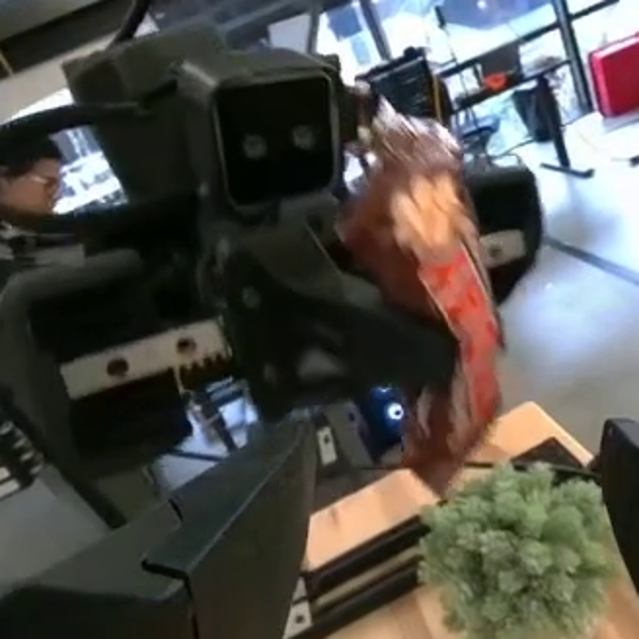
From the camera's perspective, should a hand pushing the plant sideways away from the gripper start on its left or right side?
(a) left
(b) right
a
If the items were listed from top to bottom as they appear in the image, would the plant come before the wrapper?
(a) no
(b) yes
a
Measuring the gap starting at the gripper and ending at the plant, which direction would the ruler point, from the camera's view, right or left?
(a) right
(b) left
a
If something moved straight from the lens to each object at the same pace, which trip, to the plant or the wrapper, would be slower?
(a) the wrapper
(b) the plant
b
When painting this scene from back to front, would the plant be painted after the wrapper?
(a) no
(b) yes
a
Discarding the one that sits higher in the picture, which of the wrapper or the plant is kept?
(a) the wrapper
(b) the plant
b
